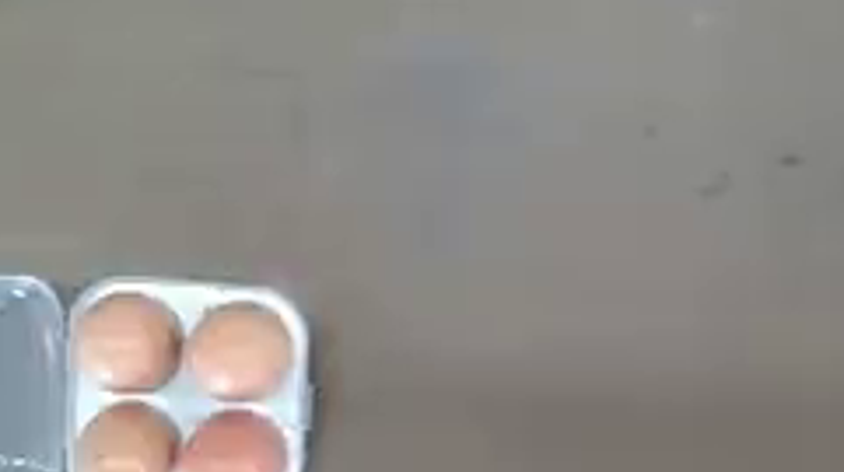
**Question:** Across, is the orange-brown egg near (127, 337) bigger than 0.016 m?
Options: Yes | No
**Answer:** Yes

